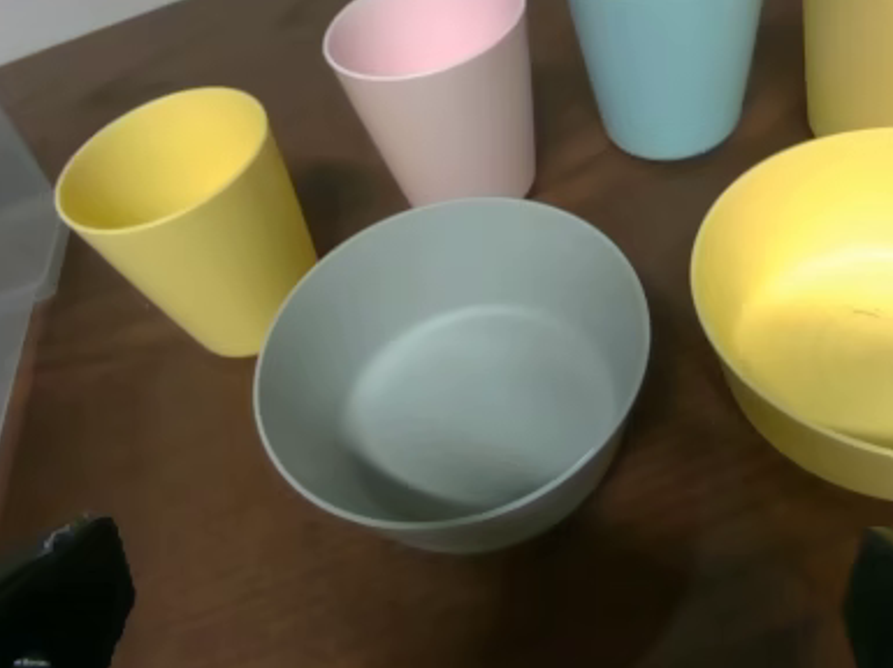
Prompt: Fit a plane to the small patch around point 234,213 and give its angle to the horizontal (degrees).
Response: 85

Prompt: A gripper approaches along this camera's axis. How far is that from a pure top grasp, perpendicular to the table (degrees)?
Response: 41

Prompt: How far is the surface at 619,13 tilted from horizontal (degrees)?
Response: 81

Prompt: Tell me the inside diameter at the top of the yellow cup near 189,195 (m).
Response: 0.068

